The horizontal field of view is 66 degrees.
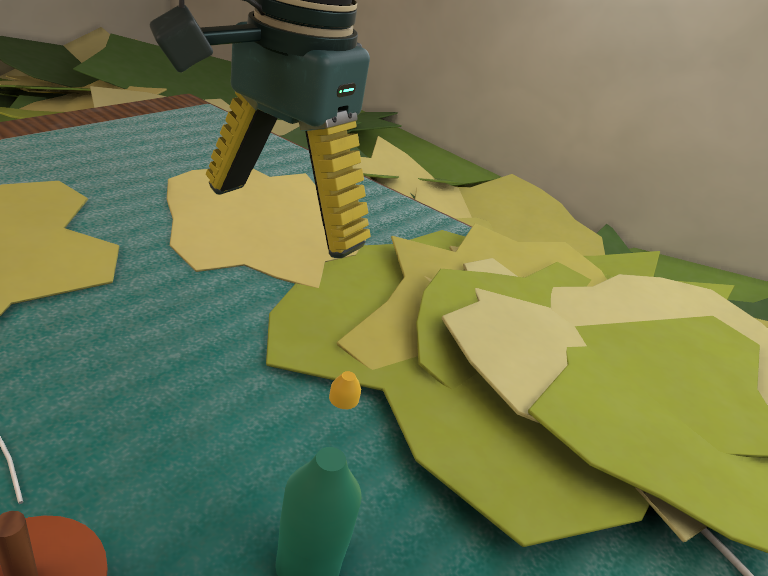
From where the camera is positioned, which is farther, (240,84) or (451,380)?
(451,380)

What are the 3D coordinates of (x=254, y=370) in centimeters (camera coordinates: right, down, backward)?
(-16.3, 10.4, -74.8)

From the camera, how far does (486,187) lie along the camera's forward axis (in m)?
2.459

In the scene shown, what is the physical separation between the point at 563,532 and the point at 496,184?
6.635ft

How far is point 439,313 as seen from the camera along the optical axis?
2.830 ft

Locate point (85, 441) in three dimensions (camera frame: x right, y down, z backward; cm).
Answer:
(-30.8, 15.8, -61.5)

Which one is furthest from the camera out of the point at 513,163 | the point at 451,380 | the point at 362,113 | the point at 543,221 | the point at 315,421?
the point at 362,113

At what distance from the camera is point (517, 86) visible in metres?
2.516

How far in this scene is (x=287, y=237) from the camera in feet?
3.362

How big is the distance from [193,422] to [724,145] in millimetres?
2197

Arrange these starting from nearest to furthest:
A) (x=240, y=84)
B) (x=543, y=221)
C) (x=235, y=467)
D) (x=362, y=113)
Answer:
(x=240, y=84), (x=235, y=467), (x=543, y=221), (x=362, y=113)

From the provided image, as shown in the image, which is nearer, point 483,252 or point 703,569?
point 703,569

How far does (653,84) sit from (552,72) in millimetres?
392

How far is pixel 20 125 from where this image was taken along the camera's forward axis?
4.066ft

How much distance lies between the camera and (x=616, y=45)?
2.249m

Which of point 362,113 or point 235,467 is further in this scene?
point 362,113

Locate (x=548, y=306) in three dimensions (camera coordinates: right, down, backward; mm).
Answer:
(265, 30, -960)

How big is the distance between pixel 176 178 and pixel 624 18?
184.9 cm

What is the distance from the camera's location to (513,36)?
8.039ft

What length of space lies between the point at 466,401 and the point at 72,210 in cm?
69.8

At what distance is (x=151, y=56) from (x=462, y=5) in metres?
1.496

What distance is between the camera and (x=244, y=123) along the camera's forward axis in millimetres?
421

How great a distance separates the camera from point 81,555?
45.8 cm
